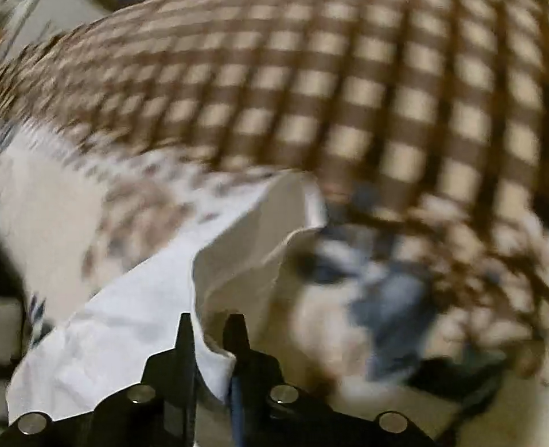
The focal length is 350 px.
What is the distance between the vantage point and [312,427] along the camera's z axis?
6.9 cm

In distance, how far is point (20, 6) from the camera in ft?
2.78

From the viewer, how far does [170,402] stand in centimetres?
7.3

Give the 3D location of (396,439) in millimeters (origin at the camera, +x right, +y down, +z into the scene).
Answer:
(29, 46, 64)

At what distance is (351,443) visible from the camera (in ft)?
0.21

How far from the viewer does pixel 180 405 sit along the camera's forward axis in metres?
0.07

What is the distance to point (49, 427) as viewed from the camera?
0.06 meters

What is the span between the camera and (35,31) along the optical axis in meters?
0.86

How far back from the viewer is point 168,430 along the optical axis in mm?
65

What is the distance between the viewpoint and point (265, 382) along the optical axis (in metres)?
0.08

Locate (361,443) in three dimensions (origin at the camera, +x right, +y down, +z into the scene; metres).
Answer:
(0.021, 0.047, 0.064)
